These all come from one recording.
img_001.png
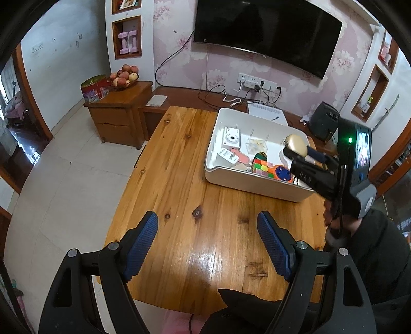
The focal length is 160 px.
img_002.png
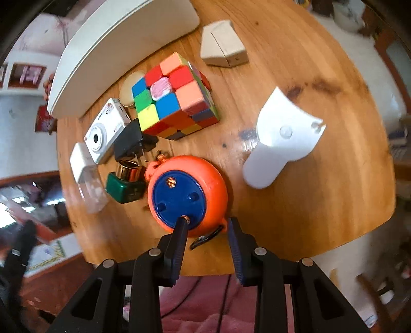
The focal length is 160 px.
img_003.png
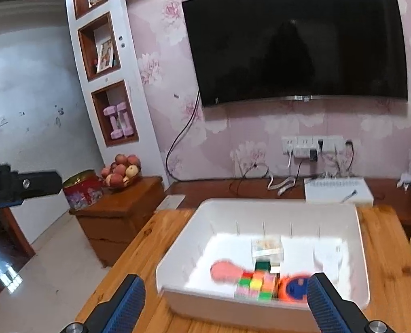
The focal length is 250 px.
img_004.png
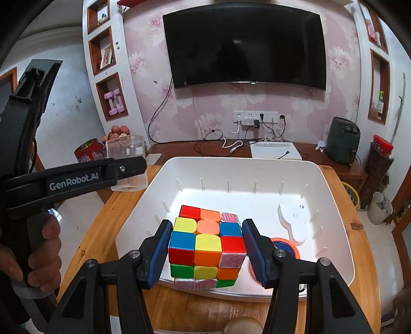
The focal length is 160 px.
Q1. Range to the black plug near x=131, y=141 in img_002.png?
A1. 0.171 m

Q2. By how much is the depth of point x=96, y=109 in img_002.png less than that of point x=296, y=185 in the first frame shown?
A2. 0.110 m

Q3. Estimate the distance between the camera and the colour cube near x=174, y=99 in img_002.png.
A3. 0.117 m

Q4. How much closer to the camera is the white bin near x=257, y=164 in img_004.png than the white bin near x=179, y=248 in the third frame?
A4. 0.126 m

